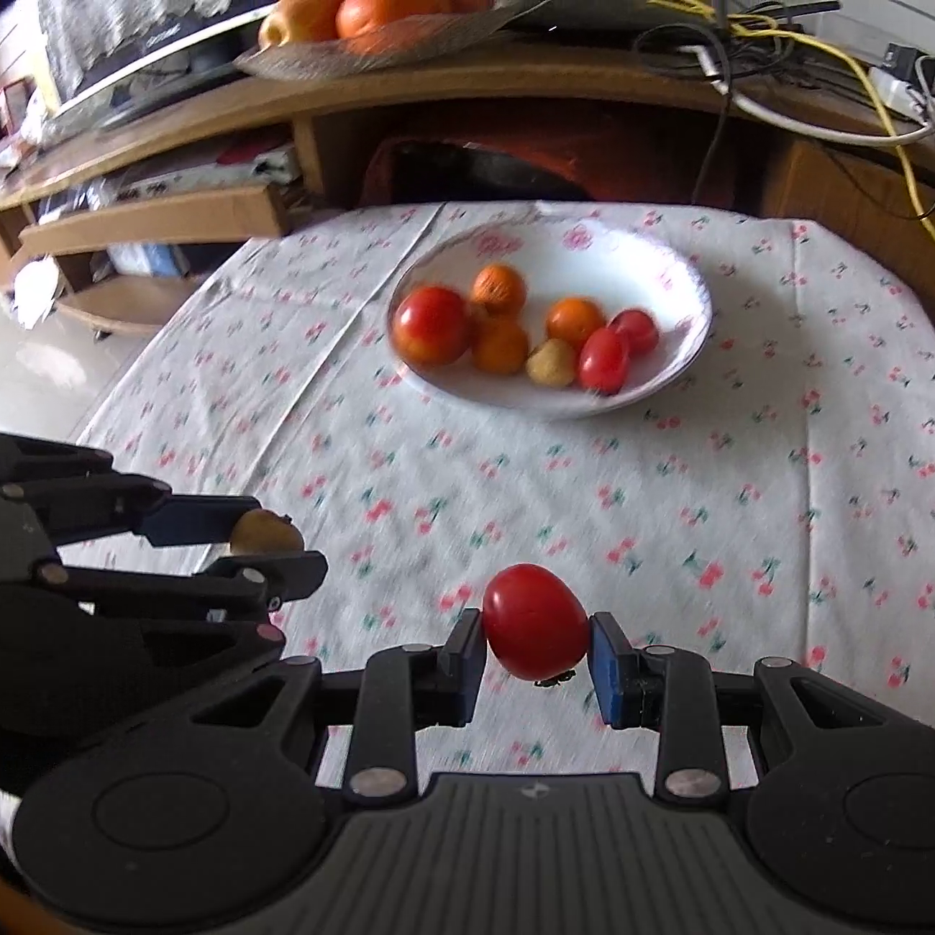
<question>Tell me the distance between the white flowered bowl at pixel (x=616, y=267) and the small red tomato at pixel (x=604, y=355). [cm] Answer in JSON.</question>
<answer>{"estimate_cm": 10.7}</answer>
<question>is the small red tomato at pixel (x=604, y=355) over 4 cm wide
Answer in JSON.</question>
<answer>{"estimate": false}</answer>
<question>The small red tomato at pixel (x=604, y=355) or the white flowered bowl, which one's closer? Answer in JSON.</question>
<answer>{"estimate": "small red tomato"}</answer>
